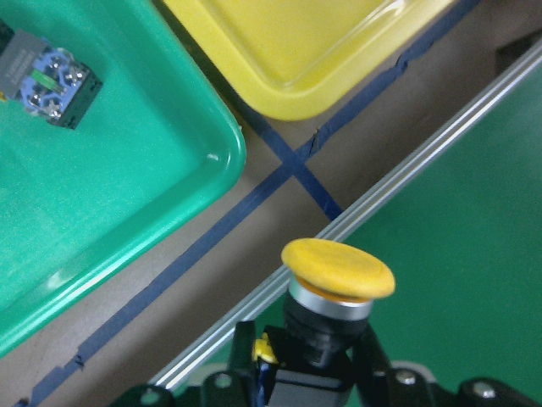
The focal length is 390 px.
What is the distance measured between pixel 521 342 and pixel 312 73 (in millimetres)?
188

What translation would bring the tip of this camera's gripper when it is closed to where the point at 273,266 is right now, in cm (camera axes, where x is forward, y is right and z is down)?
(9.4, -1.2, -1.7)

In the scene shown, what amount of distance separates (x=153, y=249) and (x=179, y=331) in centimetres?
5.5

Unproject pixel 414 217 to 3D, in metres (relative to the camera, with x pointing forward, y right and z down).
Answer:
(0.192, 0.069, 0.007)

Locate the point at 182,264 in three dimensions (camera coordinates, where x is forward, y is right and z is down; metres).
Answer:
(0.245, -0.056, 0.038)

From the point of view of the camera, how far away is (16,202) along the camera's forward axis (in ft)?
0.74

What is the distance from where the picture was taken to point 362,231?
0.19 meters

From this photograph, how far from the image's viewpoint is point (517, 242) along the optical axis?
0.20m

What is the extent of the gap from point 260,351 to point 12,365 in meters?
0.19

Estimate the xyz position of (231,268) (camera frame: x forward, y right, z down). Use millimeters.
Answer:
(250, -26, 41)

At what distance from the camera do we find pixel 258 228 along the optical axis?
251 mm

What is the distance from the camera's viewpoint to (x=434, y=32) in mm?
256

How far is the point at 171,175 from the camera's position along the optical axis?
0.780 ft

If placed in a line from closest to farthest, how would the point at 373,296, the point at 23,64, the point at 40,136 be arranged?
1. the point at 373,296
2. the point at 23,64
3. the point at 40,136

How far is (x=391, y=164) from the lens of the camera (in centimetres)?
26.0

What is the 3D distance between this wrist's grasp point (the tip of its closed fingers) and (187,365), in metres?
0.06

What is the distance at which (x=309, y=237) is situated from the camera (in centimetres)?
25.6

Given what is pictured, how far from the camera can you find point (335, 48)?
0.802 feet

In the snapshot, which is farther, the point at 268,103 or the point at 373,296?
the point at 268,103

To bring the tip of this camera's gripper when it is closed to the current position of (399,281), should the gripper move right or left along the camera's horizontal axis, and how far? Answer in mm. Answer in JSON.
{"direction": "right", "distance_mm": 51}

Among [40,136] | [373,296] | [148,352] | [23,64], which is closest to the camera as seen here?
[373,296]

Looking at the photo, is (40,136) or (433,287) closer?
(433,287)

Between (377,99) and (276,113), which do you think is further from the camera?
(377,99)

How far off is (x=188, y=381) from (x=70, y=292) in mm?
83

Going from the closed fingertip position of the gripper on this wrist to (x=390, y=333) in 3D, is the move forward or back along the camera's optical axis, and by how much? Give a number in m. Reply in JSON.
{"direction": "forward", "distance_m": 0.035}

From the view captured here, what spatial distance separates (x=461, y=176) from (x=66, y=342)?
24.4 cm

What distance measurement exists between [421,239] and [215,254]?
12.3cm
